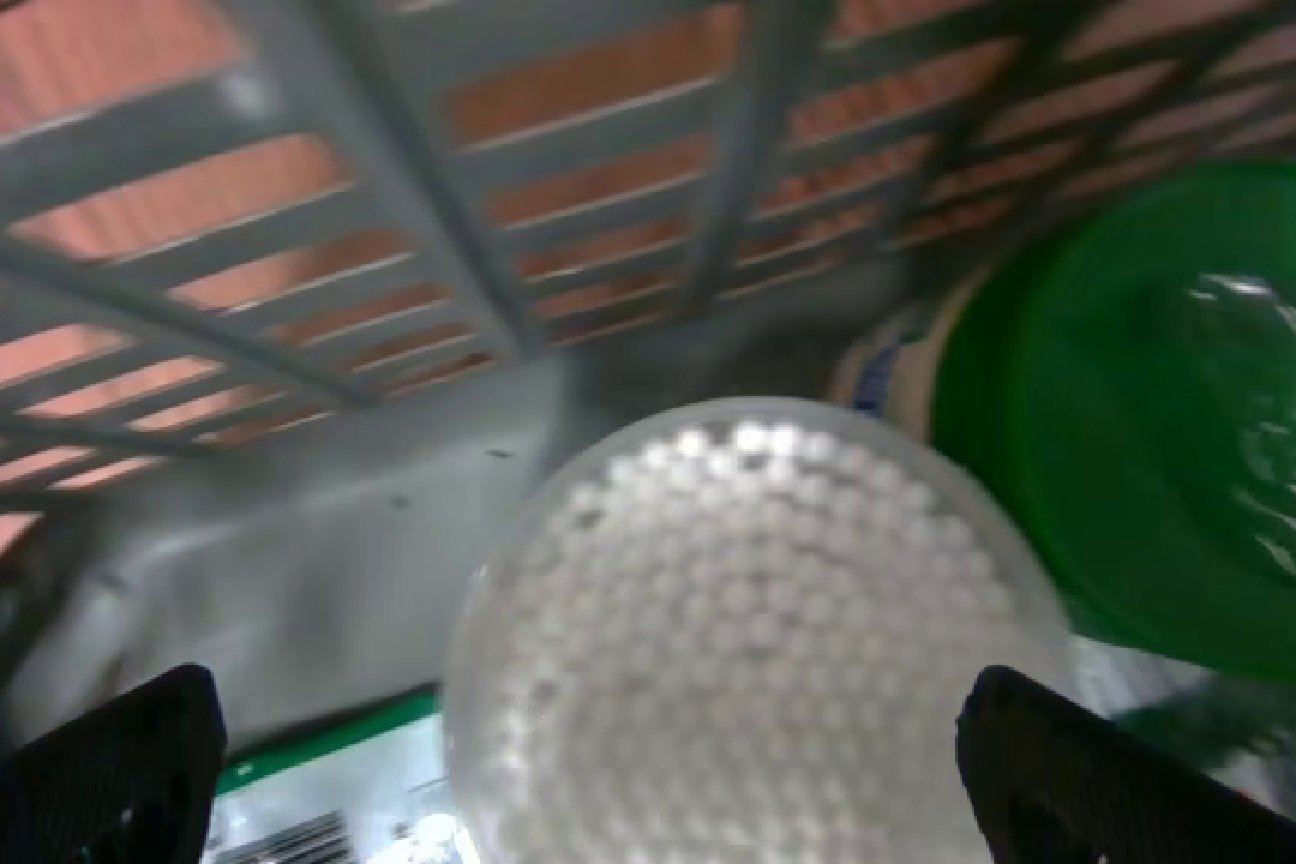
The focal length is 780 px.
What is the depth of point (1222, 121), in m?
0.143
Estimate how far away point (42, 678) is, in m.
0.180
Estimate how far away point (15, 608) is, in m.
0.175
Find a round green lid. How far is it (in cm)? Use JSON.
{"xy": [1146, 385], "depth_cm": 10.0}
